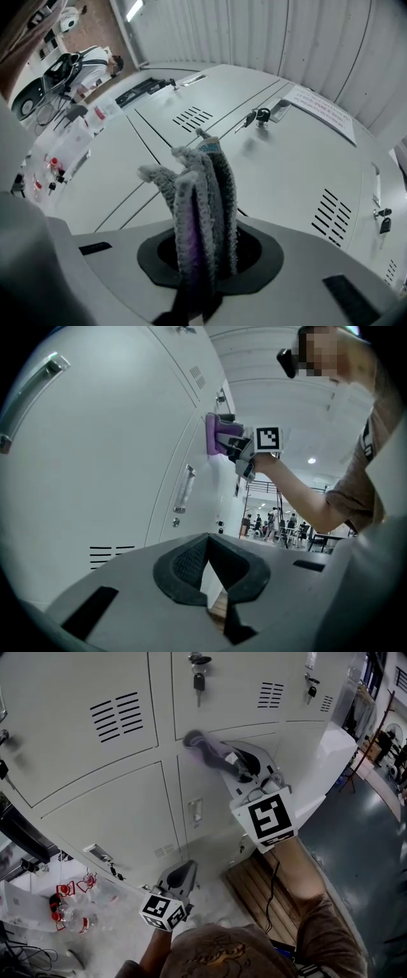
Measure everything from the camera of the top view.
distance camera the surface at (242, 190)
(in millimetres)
128 millimetres
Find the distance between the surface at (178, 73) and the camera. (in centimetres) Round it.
179 centimetres
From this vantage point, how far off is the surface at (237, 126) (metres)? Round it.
0.18 metres
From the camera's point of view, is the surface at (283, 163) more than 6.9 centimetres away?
yes
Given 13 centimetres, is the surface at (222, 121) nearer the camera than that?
no
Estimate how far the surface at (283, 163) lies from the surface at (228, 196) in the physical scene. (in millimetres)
114 millimetres
